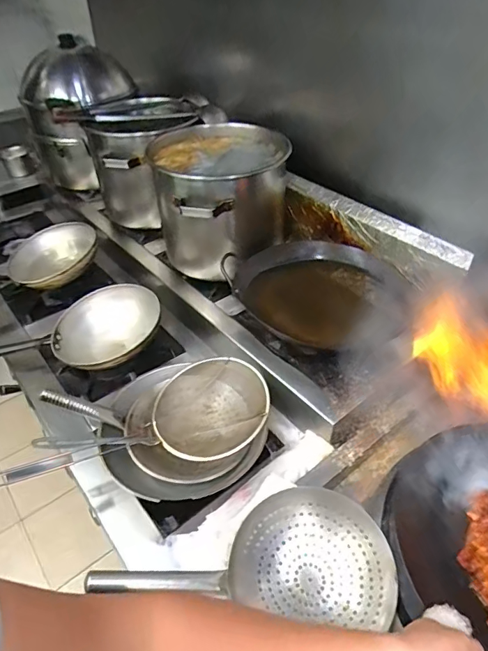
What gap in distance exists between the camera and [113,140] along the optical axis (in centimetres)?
117.0

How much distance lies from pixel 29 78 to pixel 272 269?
1.034 metres

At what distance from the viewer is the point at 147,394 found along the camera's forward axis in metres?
0.922

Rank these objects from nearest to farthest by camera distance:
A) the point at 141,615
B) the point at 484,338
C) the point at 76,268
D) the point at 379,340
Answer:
the point at 141,615, the point at 484,338, the point at 379,340, the point at 76,268

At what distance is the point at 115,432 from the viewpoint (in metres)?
0.863

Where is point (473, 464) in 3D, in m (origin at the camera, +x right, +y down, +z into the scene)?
(0.375, 0.228, 0.719)

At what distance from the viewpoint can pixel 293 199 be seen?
1197mm

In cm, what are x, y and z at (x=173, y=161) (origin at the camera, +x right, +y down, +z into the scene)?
(-17.6, -40.8, 109.0)

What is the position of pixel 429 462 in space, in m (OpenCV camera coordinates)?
(0.285, 0.210, 0.673)

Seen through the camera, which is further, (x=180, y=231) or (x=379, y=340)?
(x=180, y=231)

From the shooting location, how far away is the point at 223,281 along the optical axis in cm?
110.2

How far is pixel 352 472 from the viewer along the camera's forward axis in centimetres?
86.6

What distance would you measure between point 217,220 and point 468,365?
2.088 feet

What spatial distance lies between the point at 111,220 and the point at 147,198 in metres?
0.137

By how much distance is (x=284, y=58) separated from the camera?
1.113 metres

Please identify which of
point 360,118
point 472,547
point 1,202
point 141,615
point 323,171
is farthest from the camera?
point 1,202

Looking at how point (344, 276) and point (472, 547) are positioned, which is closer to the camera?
point (472, 547)

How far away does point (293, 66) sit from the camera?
1.139 m

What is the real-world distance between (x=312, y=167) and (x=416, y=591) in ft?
3.819

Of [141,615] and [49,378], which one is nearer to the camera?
[141,615]

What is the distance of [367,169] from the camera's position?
3.958 feet

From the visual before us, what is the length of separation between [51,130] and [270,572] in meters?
1.373

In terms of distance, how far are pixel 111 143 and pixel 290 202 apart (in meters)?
0.512
